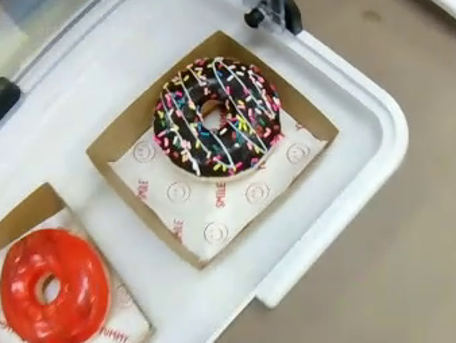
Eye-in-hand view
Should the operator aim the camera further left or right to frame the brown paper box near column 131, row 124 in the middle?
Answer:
left
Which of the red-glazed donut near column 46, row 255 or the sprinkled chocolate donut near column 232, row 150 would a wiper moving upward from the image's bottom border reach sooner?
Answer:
the red-glazed donut
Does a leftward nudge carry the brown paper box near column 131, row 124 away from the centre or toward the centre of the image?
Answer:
away from the centre
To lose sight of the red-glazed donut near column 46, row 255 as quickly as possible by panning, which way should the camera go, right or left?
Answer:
right
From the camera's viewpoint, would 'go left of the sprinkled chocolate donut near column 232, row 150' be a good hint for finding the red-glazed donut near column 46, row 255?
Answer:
yes
